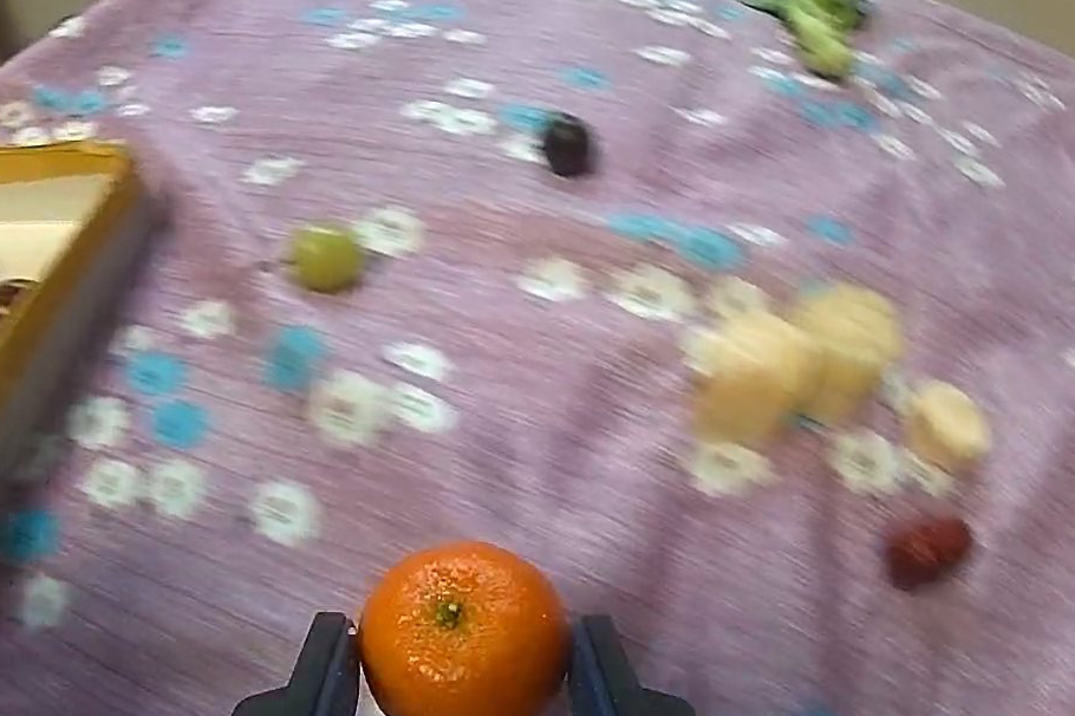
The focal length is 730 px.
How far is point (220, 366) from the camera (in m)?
0.24
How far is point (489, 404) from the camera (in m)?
0.22
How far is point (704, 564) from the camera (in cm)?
18.3
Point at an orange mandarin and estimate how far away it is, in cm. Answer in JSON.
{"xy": [463, 642], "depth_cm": 10.8}
